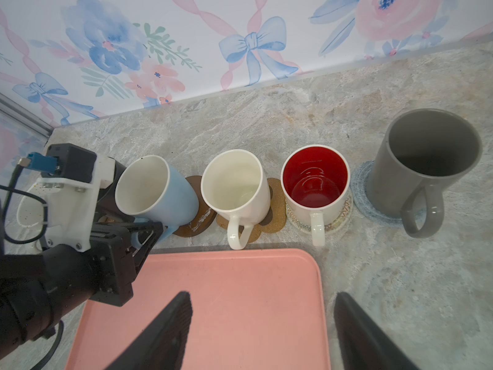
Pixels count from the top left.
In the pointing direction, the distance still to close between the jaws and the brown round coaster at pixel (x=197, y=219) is 24 cm.
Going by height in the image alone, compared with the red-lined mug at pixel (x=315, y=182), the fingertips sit lower.
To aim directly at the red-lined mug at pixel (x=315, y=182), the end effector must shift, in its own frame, down.
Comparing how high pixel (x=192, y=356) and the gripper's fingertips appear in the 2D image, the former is lower.
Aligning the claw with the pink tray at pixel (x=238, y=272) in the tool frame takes 4 cm to the left and 17 cm down.
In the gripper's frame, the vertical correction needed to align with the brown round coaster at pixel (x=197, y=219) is 13 cm down.
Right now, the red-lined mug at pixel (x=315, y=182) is 25 cm from the gripper tips.
